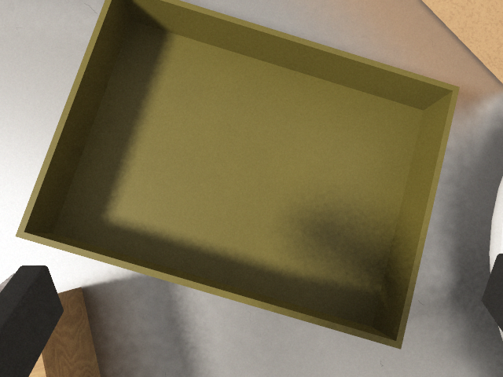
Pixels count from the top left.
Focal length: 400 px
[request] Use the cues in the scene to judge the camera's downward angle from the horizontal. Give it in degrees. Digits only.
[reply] 81
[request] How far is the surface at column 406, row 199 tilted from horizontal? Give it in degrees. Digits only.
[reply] 90
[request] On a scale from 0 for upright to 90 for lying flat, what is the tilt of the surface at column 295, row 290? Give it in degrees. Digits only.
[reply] 90
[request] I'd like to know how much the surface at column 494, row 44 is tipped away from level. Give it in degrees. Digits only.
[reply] 90
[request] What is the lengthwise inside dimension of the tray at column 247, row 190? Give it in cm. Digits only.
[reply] 14.4
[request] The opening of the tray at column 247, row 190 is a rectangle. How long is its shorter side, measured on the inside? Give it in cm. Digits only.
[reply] 10.3
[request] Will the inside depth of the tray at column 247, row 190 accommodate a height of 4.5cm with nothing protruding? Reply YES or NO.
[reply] NO
